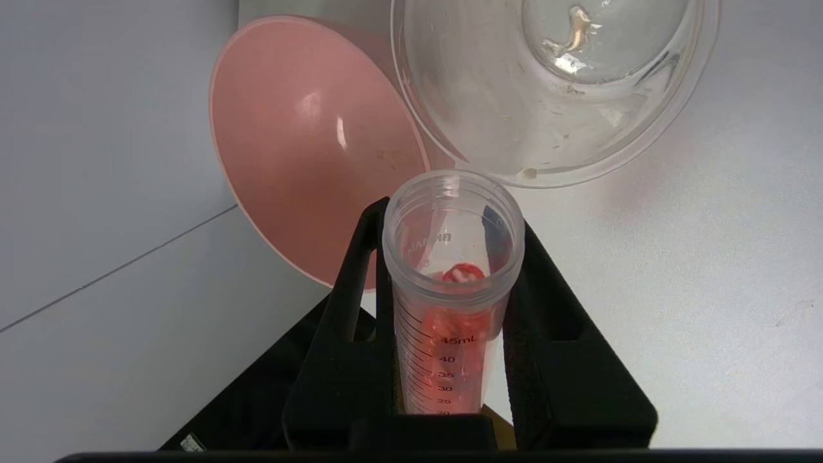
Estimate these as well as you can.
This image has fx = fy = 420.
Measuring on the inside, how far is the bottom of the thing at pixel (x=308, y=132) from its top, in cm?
6
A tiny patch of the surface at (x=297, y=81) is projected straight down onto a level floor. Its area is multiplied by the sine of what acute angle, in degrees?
35
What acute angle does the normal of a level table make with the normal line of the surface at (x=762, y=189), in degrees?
0
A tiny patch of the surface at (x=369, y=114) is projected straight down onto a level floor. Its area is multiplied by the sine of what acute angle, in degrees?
75
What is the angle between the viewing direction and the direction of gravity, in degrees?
44
